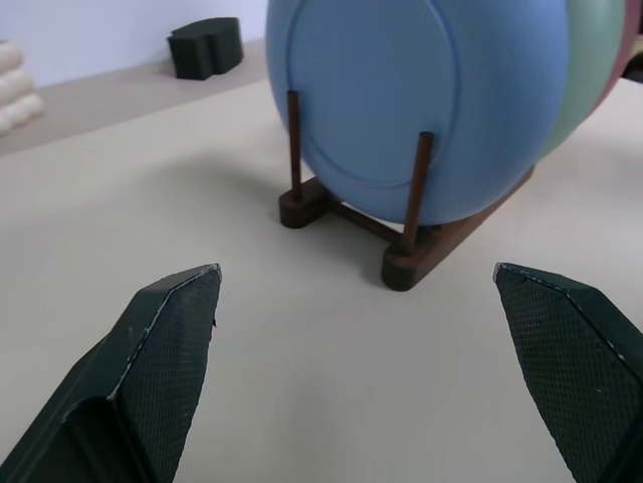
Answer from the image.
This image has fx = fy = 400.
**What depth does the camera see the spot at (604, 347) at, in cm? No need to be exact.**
Roughly 6 cm.

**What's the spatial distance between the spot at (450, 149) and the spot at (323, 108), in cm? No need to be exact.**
Roughly 9 cm.

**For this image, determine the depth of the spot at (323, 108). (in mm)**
Roughly 242 mm.

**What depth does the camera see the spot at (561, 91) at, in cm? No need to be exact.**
Roughly 17 cm.

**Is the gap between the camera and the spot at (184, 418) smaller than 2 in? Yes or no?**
No.

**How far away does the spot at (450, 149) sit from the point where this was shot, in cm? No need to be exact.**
Roughly 20 cm.

